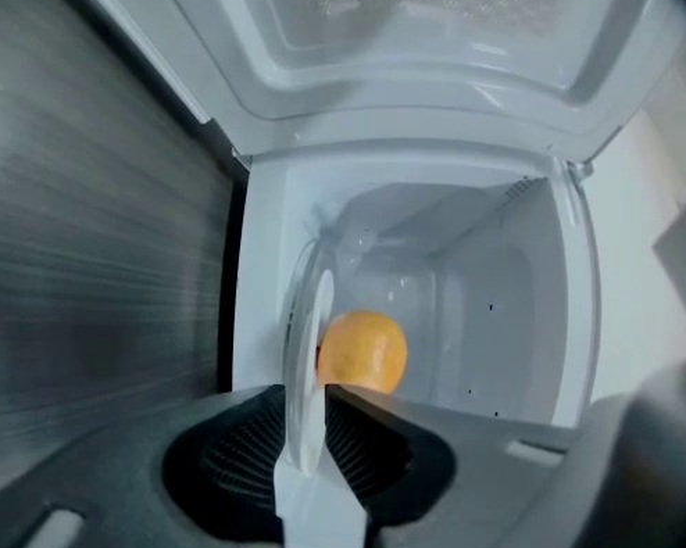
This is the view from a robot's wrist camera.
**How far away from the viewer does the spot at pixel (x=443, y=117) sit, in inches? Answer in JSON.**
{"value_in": 3.7}

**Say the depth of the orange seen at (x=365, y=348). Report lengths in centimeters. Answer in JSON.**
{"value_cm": 12.4}

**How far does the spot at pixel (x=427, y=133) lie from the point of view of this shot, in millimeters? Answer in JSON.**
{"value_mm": 105}

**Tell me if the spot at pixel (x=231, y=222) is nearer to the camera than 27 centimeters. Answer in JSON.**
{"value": true}

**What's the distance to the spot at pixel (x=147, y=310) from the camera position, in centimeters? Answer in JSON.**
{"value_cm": 7.2}

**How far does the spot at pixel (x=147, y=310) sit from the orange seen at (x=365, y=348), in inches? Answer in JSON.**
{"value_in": 4.8}

